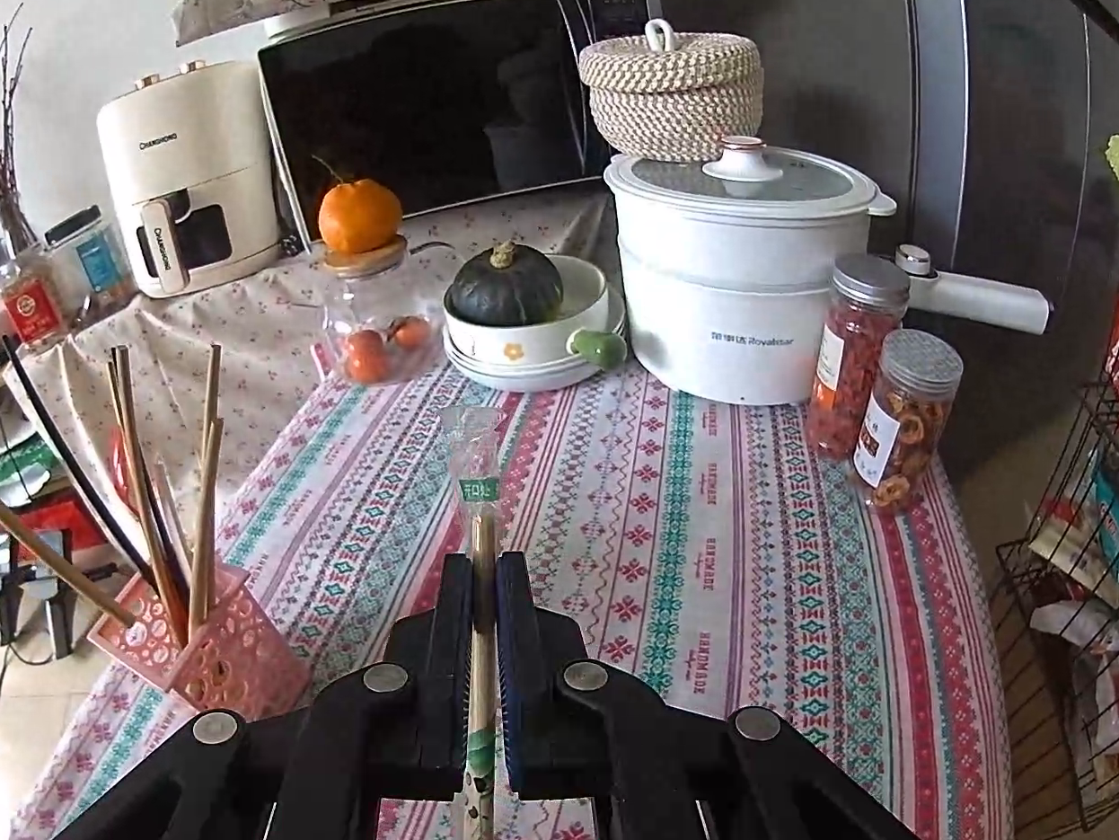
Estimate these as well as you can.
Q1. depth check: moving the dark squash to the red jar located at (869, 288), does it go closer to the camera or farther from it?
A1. closer

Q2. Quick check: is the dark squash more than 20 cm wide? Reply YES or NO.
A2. NO

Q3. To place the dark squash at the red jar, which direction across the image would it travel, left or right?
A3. right

